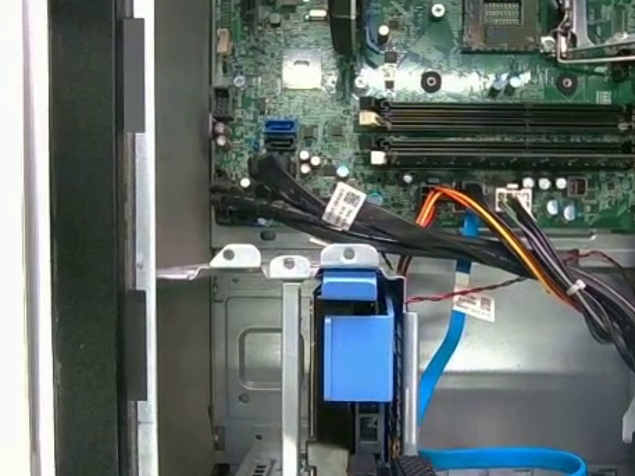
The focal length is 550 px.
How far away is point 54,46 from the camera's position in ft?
0.511

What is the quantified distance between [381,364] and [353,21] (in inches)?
6.15

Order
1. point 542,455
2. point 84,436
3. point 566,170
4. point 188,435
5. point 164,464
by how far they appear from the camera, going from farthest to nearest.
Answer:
point 566,170 → point 188,435 → point 164,464 → point 542,455 → point 84,436

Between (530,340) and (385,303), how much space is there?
7.11 inches

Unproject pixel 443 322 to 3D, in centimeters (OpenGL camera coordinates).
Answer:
(7.5, -5.0, -32.0)

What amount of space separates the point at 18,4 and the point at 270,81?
6.39 inches

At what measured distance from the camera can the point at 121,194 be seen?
0.158 metres

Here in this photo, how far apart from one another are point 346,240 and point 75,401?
0.131 m

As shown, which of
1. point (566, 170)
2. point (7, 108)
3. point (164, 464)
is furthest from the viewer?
point (7, 108)

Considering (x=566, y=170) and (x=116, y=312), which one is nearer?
(x=116, y=312)

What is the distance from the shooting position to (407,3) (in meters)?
0.307

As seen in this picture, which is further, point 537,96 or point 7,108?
point 7,108

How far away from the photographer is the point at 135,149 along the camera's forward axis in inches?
6.30

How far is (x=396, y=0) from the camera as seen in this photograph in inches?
12.11

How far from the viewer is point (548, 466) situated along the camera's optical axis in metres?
0.190

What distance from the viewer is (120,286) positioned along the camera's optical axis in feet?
0.510

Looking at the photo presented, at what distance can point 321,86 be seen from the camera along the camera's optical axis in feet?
1.012

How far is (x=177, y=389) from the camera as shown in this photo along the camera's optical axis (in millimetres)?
246

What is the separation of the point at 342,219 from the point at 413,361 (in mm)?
83

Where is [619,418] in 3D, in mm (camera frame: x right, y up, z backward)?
(179, -107, -310)

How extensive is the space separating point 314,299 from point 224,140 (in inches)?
6.32

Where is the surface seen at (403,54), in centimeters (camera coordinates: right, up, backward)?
(4.8, 10.1, -30.7)

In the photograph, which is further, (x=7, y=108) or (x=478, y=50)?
(x=7, y=108)
